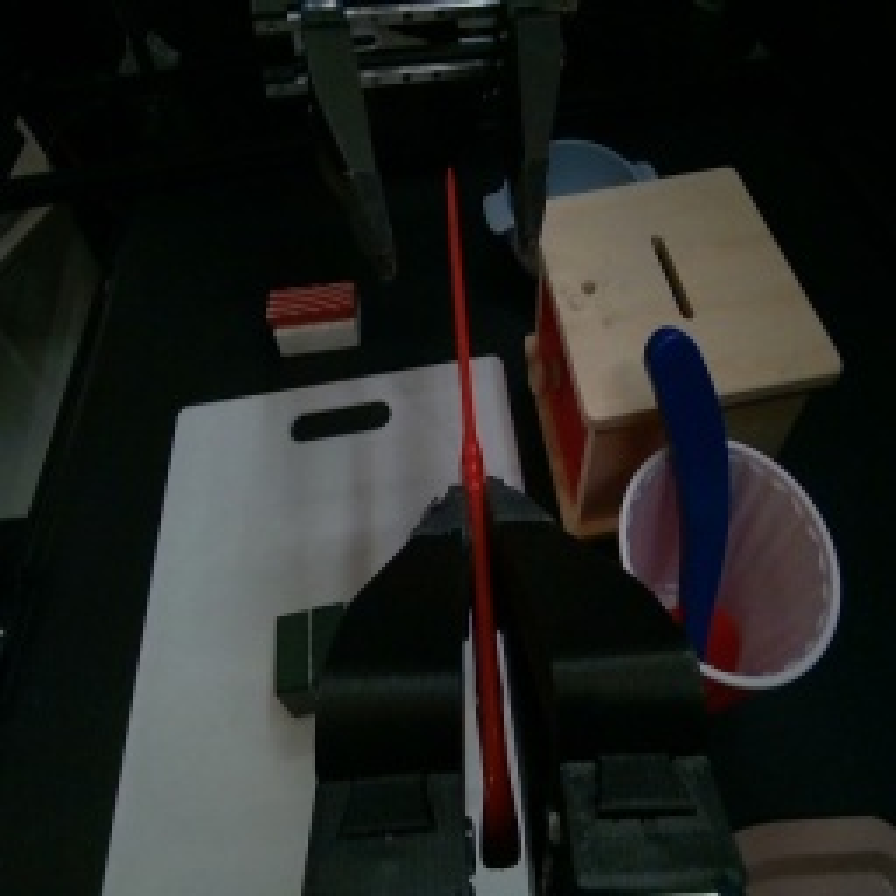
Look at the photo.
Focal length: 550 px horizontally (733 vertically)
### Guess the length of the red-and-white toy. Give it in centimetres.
Approx. 7.7cm.

